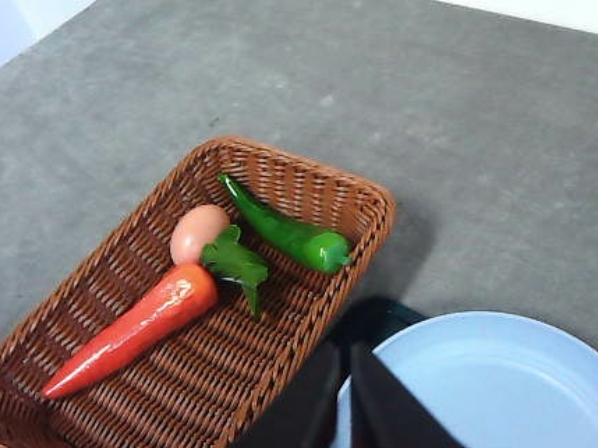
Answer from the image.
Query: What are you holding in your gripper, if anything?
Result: Nothing, as far as can be seen
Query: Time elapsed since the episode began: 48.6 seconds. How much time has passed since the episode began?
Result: 48.6 seconds have passed since the episode began.
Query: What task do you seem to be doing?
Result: Moving food items between containers
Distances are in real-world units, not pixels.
Query: From the point at (448, 49), how far is the point at (435, 46)?
Result: About 15 millimetres.
Query: dist the plate at pixel (526, 423) to the basket at pixel (67, 437)?
Result: Straight line: 309 millimetres.
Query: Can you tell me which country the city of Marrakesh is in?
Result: Marrakesh is in Morocco.
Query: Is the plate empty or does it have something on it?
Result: The visible part of the plate is empty.
